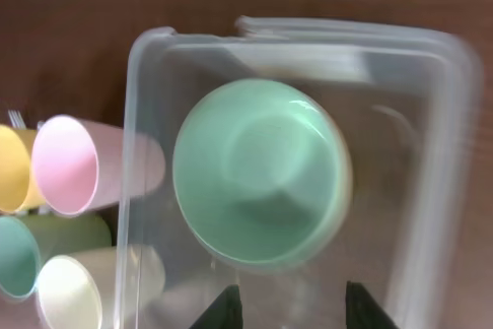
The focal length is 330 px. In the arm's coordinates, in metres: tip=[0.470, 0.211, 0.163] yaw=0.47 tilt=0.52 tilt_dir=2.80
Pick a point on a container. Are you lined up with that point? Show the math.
Container: at (401, 219)
Spot straight below the gripper: (368, 216)
Error right in the picture ≈ 0.024 m
Error up in the picture ≈ -0.001 m
Picture right, in the arm's axes = (cos(yaw), sin(yaw)) = (cos(0.47), sin(0.47)) = (0.892, 0.453)
Picture up, in the arm's axes = (-sin(yaw), cos(yaw)) = (-0.453, 0.892)
Move = error right × picture right + error up × picture up = 0.024 × (0.892, 0.453) + (-0.001) × (-0.453, 0.892) = (0.022, 0.010) m
Goal = tip + move = (0.470, 0.211) + (0.022, 0.010) = (0.492, 0.221) m
Length of the move = √(0.022² + 0.010²) = 0.024 m
Lined up (within 0.02 m)? 0.024 ≥ 0.02, so no
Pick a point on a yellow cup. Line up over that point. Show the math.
Yellow cup: at (3, 151)
Spot straight below the gripper: (368, 216)
Error right in the picture ≈ -0.328 m
Error up in the picture ≈ 0.048 m
Picture right, in the arm's axes = (cos(yaw), sin(yaw)) = (cos(0.47), sin(0.47)) = (0.892, 0.453)
Picture up, in the arm's axes = (-sin(yaw), cos(yaw)) = (-0.453, 0.892)
Move = error right × picture right + error up × picture up = -0.328 × (0.892, 0.453) + 0.048 × (-0.453, 0.892) = (-0.314, -0.106) m
Goal = tip + move = (0.470, 0.211) + (-0.314, -0.106) = (0.156, 0.105) m
Length of the move = √((-0.314)² + (-0.106)²) = 0.331 m
Lined up already (within 0.02 m)? 0.331 ≥ 0.02, so no
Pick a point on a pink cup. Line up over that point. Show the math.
Pink cup: at (78, 143)
Spot straight below the gripper: (368, 216)
Error right in the picture ≈ -0.239 m
Error up in the picture ≈ 0.054 m
Picture right, in the arm's axes = (cos(yaw), sin(yaw)) = (cos(0.47), sin(0.47)) = (0.892, 0.453)
Picture up, in the arm's axes = (-sin(yaw), cos(yaw)) = (-0.453, 0.892)
Move = error right × picture right + error up × picture up = -0.239 × (0.892, 0.453) + 0.054 × (-0.453, 0.892) = (-0.238, -0.060) m
Goal = tip + move = (0.470, 0.211) + (-0.238, -0.060) = (0.232, 0.151) m
Length of the move = √((-0.238)² + (-0.060)²) = 0.245 m
Lined up already (within 0.02 m)? 0.245 ≥ 0.02, so no
